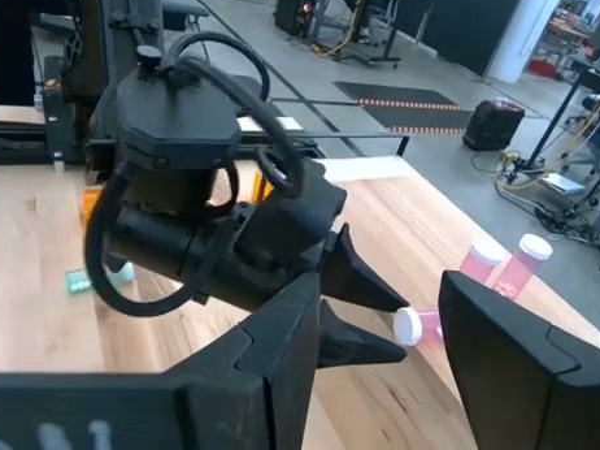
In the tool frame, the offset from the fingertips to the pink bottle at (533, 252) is 15.2 centimetres right, 9.6 centimetres down and 22.7 centimetres forward.
